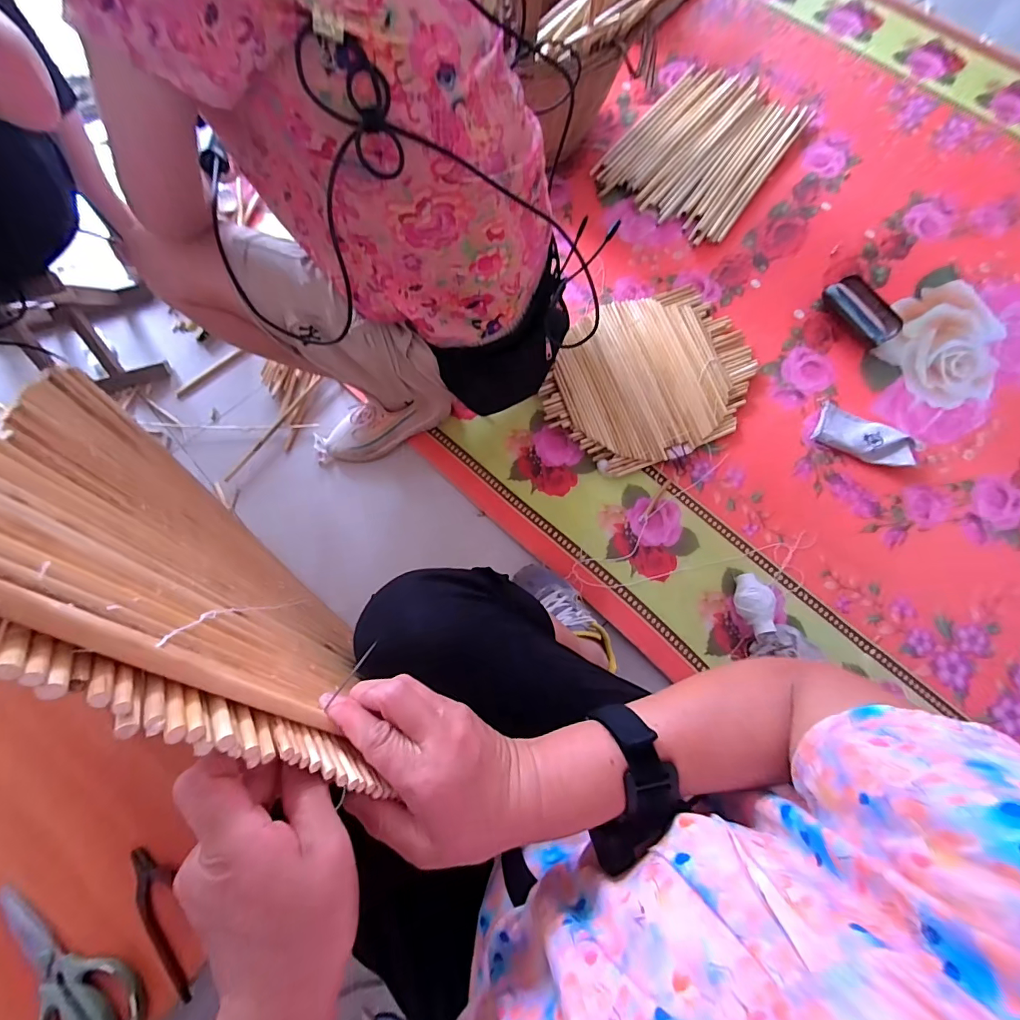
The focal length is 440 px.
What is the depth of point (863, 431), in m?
0.834
